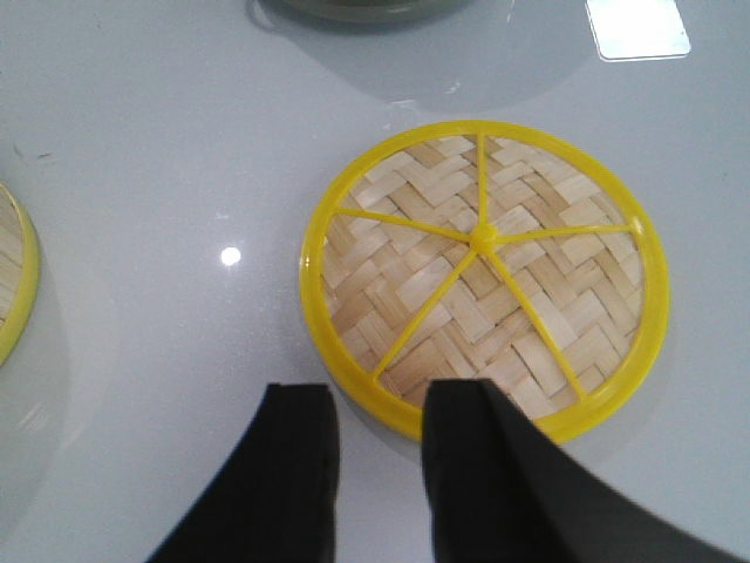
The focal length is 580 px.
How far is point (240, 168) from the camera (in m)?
0.42
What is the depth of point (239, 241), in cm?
38.9
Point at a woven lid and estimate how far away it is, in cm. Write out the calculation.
Location: (475, 249)
Endpoints: (301, 277), (665, 283)
Size in pixels = √((665 − 301)² + (283 − 277)²) = 364 px
Actual size ≈ 21.5 cm
Distance = focal length × actual size / size in pixels = 580 × 21.5 / 364 = 34.3 cm
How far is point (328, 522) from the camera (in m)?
0.09
